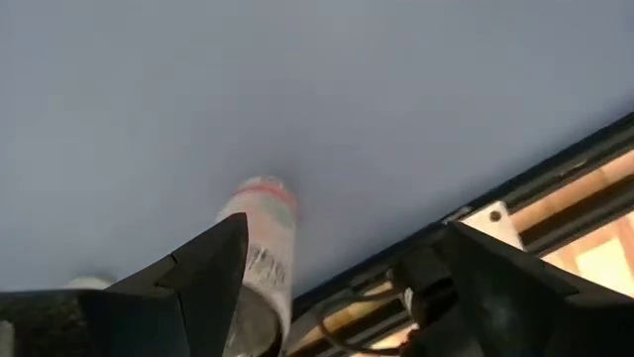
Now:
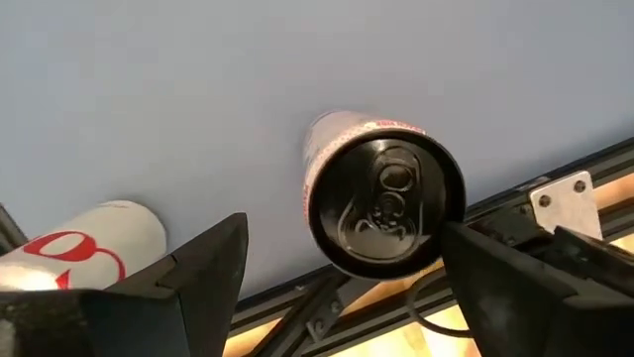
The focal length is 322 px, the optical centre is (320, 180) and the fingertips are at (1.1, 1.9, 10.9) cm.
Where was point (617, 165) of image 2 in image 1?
[521, 195]
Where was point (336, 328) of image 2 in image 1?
out of view
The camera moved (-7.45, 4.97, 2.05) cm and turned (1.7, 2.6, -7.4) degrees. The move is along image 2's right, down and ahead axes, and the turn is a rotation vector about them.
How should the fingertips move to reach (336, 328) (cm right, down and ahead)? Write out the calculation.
Same point in image 1: out of view, so can't triangulate
Estimated depth ≈ 25.9 cm
Right of the camera = (x − centre x) × depth / focal length = (336 − 320) × 25.9 / 322 = 1.3 cm
Down from the camera = (y − centre y) × depth / focal length = (328 − 180) × 25.9 / 322 = 11.9 cm
Offset = (right, down, depth) − fingertips = (1.3, 11.9, 25.9) − (1.1, 1.9, 10.9) = (0.2, 10.0, 15.0) cm
Between the fingers? no
